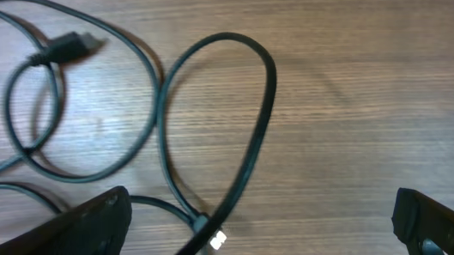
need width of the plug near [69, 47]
23 mm
